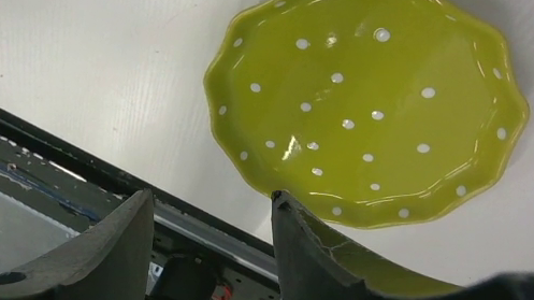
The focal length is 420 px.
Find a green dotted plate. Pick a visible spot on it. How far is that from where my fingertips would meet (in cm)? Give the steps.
Where the fingertips would meet: at (211, 196), depth ≈ 14.9 cm
Green dotted plate: at (363, 98), depth ≈ 27.1 cm
Forward = object depth - fingertip depth = 27.1 - 14.9 = 12.2 cm
Right of the fingertips ≈ 9.7 cm
Down from the fingertips ≈ -4.9 cm
Distance = √(forward² + right² + down²) = √(12.2² + 9.7² + (-4.9)²) = 16.3 cm
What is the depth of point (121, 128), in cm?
39.1
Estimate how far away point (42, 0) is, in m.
0.328
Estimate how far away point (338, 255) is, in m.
0.088
